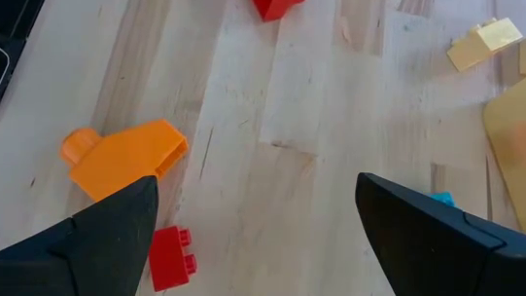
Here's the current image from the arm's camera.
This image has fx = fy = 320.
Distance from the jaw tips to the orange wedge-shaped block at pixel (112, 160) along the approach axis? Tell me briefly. 7.7 centimetres from the fingertips.
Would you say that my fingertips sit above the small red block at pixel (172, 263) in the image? Yes.
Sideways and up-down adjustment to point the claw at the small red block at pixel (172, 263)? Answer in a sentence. Jog 4.5 centimetres left and 7.2 centimetres down.
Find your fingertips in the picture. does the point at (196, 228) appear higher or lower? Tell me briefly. In the picture, the point at (196, 228) appears lower than the fingertips.
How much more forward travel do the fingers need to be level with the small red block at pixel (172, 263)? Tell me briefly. Around 4.5 centimetres forward.
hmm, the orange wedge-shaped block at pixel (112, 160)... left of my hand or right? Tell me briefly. Easy: left.
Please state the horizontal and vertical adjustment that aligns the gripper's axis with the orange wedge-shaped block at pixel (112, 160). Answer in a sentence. Move the gripper 8.4 centimetres left and 2.2 centimetres down.
